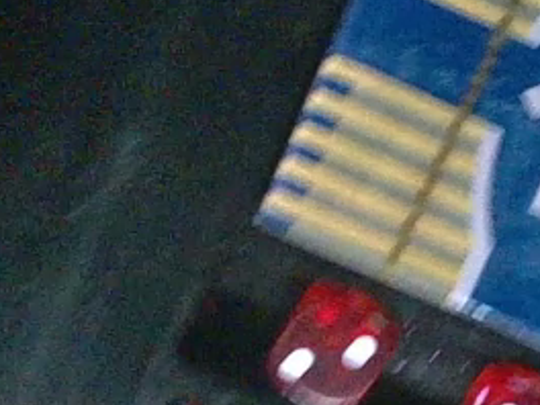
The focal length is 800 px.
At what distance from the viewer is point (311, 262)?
0.393ft

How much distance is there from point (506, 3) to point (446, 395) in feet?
0.211

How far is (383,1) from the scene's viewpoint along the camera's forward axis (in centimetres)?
11.3

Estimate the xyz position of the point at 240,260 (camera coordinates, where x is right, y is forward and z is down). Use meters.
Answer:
(-0.004, 0.130, 0.009)

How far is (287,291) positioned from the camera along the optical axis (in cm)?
12.9

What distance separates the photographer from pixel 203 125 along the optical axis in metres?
0.135

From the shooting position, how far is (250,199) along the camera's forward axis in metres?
0.122

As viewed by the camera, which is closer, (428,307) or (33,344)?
(428,307)

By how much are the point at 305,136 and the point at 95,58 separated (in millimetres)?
40

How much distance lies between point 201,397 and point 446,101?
5.8 cm

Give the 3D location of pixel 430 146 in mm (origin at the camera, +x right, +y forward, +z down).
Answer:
(23, 113, -8)

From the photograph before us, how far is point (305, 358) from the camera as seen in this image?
0.121 m

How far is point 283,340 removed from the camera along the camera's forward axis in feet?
0.400

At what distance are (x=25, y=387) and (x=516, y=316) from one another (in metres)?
0.084

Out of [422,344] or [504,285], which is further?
[422,344]

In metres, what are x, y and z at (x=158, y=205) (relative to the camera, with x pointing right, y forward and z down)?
(-0.018, 0.138, 0.001)

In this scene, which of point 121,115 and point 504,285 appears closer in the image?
point 504,285

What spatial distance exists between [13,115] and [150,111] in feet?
0.068

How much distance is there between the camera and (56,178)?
0.454 feet

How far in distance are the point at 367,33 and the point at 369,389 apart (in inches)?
2.12

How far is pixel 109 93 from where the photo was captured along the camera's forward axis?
0.448 feet
